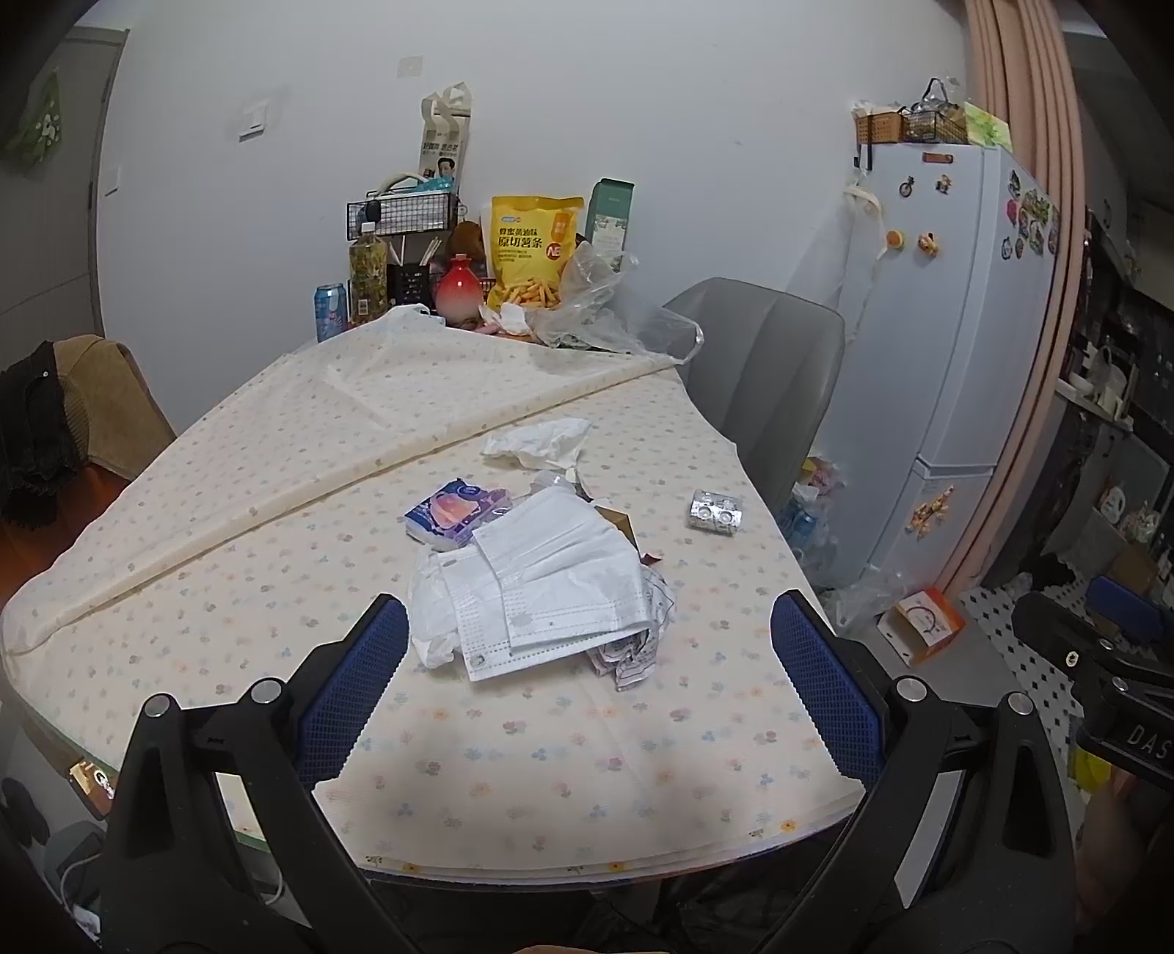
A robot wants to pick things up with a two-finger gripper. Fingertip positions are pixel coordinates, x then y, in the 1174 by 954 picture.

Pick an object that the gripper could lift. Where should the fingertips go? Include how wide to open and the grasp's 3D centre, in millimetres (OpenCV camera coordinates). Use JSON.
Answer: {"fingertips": [[665, 513], [756, 530]], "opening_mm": 81, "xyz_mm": [104, 44, 367]}

